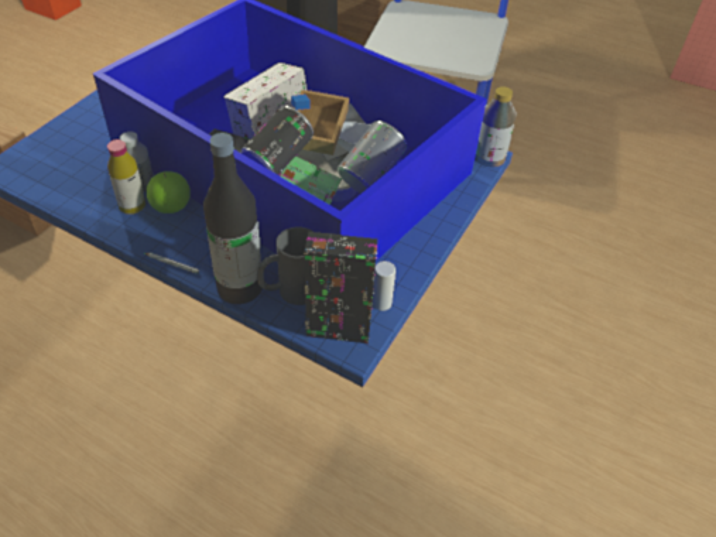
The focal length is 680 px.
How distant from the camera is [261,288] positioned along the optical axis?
3.643 feet

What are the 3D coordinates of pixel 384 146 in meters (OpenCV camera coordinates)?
(0.045, -0.205, 1.146)

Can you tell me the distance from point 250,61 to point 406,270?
0.690m

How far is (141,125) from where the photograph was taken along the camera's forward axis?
1.210 m

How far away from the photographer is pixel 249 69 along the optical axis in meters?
1.542

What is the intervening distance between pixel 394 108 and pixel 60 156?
0.675 metres

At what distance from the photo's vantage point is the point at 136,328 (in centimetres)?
203.4

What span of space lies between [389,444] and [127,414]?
27.86 inches

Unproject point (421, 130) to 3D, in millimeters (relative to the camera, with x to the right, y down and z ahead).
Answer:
(123, -267, 1325)

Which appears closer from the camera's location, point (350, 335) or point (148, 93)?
point (350, 335)

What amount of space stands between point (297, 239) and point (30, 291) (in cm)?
140.8

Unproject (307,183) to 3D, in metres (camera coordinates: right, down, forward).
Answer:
(-0.087, -0.147, 1.165)

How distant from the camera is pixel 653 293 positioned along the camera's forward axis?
7.277 feet

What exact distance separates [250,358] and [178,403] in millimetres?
240

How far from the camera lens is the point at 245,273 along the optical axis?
1041 mm

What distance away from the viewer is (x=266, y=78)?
4.433 ft

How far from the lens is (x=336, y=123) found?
1.272 m

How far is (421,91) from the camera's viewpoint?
4.152ft

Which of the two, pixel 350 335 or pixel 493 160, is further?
pixel 493 160

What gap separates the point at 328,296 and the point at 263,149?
10.93 inches
